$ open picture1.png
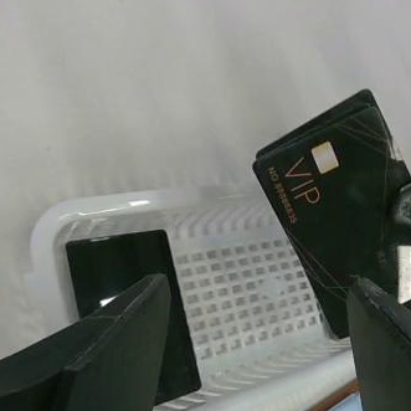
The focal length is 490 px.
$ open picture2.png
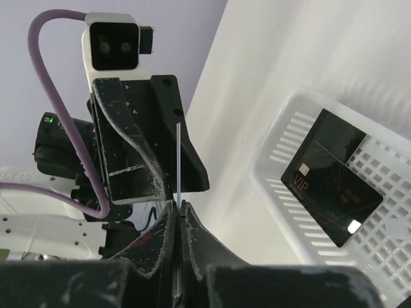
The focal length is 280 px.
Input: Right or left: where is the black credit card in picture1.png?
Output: right
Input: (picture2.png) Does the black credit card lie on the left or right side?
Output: right
